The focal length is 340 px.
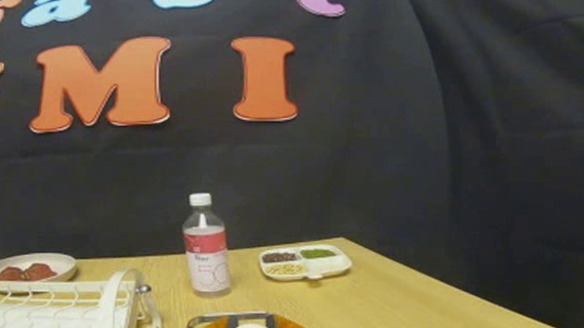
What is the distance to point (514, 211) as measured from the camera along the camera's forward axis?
750 millimetres

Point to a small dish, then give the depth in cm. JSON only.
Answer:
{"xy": [29, 269], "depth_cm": 46.8}

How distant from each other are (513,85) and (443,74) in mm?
238

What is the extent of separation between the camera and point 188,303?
413 millimetres

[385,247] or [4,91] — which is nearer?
[4,91]

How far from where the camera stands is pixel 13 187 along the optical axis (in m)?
0.593

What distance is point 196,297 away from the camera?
0.436m

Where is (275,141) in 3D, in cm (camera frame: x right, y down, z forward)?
(-3.8, -6.0, 78.8)

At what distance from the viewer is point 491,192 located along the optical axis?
81.4 centimetres

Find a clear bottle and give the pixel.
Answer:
(206,246)

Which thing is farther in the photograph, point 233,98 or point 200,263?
point 233,98

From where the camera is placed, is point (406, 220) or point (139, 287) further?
point (406, 220)

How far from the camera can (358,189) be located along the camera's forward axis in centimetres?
85.1

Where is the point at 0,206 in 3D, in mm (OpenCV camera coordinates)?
(-695, 93, 578)

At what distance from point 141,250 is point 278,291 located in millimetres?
389

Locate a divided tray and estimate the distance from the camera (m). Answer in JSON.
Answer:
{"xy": [305, 261], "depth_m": 0.565}

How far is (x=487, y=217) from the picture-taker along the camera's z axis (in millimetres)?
825

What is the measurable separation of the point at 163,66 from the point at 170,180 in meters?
0.310

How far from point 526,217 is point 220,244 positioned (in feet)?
2.536

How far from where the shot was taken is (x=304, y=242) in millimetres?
797
